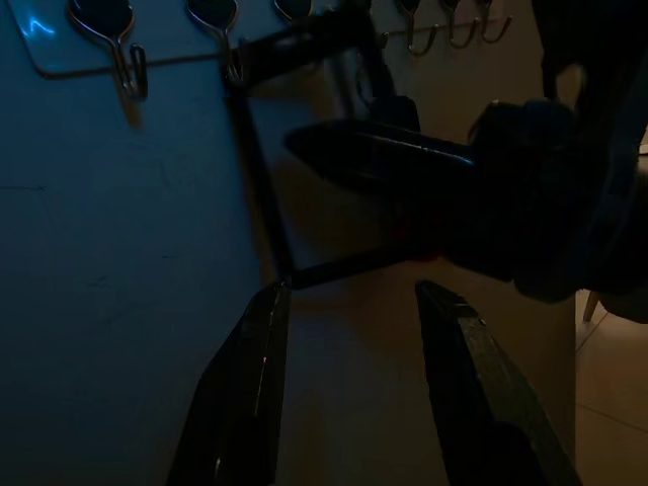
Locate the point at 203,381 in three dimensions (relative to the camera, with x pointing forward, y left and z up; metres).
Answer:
(0.076, 0.022, -0.025)

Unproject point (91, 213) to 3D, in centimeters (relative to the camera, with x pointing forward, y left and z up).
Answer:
(14.8, 8.5, 1.2)

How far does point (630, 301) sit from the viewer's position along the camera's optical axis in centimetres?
14.7

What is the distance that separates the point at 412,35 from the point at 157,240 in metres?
0.181

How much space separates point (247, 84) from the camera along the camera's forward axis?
0.577 feet

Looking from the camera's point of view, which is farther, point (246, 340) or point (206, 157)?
point (206, 157)

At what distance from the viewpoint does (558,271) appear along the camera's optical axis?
138mm

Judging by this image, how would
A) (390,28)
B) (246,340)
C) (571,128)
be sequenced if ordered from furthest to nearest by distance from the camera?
(390,28), (571,128), (246,340)

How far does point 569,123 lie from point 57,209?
0.179m

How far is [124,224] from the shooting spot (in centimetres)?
15.5

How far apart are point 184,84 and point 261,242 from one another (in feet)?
0.245

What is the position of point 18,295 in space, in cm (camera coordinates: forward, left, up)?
(13.7, 10.4, -1.7)

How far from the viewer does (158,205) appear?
16.2 cm

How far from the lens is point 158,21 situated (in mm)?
151

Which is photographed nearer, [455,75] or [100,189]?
[100,189]

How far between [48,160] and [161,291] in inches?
2.46

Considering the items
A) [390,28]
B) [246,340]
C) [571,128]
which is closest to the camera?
[246,340]

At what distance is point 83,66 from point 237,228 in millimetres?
83

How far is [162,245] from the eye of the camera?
0.165 meters

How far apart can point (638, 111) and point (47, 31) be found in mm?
190

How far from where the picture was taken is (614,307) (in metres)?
0.155

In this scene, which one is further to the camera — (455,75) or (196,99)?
(455,75)

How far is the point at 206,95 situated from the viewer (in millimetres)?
167
